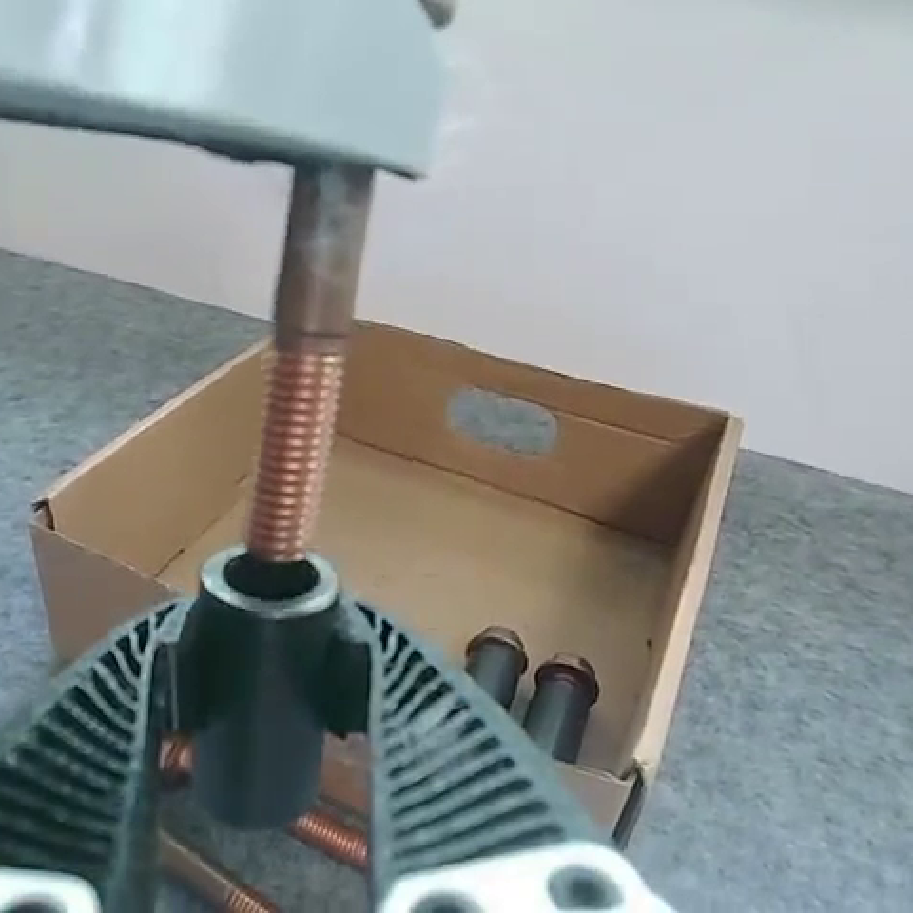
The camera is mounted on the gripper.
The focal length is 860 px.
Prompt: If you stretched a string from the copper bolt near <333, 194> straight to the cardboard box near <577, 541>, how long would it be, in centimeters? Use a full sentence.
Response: The distance of the copper bolt near <333, 194> from the cardboard box near <577, 541> is about 29.0 centimeters.

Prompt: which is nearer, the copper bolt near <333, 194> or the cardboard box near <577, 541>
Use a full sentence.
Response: Of the copper bolt near <333, 194> and the cardboard box near <577, 541>, the one in front from the camera's view is the copper bolt.

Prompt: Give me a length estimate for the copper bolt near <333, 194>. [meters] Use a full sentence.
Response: Measured along its longest side, the copper bolt near <333, 194> is about 0.050 meters.

